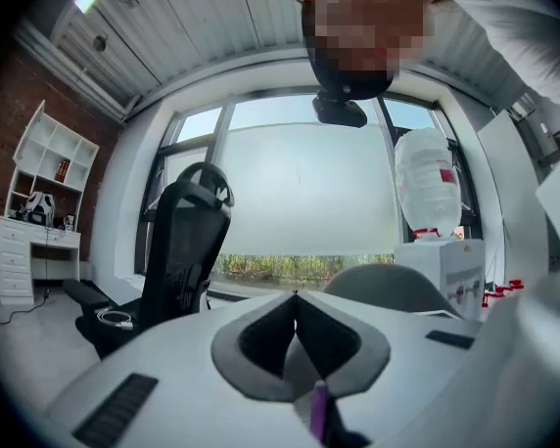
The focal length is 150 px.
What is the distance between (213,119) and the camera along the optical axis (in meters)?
1.52

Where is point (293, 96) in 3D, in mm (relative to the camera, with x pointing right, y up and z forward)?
(122, 1441, 1329)

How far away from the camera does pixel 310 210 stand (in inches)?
42.95

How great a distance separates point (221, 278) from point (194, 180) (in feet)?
3.21

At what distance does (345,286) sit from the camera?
0.30 meters

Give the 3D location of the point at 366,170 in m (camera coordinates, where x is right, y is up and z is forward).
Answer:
(0.703, 0.436, 1.038)

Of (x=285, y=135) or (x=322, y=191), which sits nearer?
(x=322, y=191)

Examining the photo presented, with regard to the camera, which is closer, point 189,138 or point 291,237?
point 291,237

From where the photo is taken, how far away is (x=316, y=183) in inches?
43.76

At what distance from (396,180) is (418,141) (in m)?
0.20

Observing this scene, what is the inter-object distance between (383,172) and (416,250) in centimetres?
87.6

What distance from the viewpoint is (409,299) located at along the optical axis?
0.785 ft

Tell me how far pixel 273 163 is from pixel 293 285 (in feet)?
3.30

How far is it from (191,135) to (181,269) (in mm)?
1843

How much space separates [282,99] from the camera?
1350mm

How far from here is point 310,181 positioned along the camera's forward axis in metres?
1.12

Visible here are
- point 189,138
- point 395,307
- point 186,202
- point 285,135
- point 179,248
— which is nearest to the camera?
point 395,307

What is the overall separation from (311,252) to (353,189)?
592mm

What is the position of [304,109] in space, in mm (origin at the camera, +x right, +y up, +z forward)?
(239, 1196, 1269)

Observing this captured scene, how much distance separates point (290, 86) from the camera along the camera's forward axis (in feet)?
4.21

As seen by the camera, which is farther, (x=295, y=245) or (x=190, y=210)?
(x=295, y=245)

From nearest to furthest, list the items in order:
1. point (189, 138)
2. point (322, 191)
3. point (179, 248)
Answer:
1. point (179, 248)
2. point (322, 191)
3. point (189, 138)

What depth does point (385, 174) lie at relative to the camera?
99.9 cm
